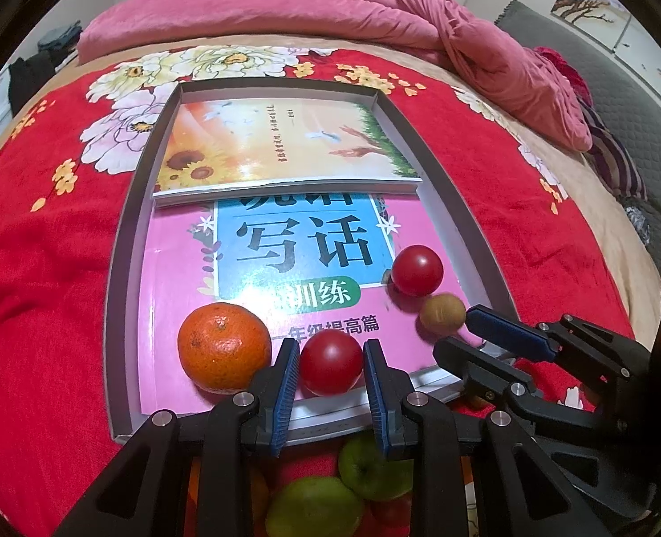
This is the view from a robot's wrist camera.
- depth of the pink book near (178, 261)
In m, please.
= 0.145
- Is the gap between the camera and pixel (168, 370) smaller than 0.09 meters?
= No
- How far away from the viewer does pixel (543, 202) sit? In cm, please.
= 26.9
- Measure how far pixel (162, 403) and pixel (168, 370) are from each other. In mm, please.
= 18
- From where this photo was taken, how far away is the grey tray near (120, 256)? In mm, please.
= 113
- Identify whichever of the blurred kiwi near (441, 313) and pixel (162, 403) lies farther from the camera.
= blurred kiwi near (441, 313)
